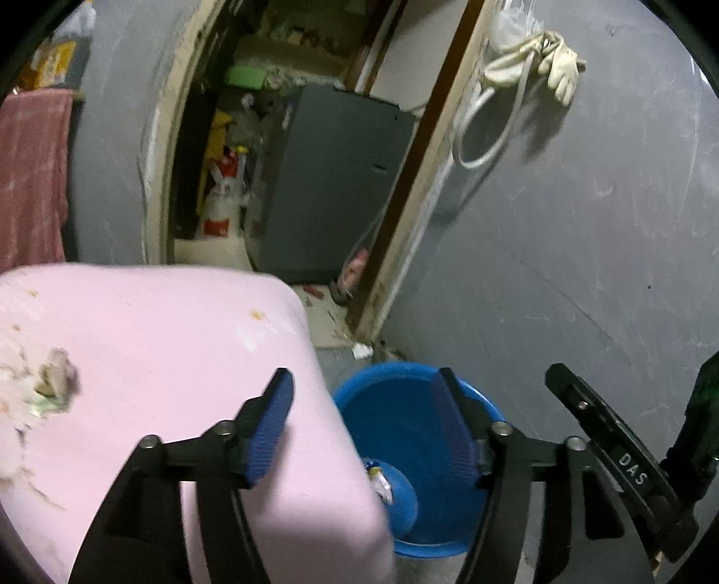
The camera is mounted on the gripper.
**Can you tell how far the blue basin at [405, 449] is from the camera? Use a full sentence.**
The blue basin at [405, 449] sits 0.469 metres from the camera.

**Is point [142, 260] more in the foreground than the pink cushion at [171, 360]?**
No.

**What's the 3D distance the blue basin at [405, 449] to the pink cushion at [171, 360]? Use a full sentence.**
The distance from the blue basin at [405, 449] to the pink cushion at [171, 360] is 0.445 metres.

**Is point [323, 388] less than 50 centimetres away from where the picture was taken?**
Yes.

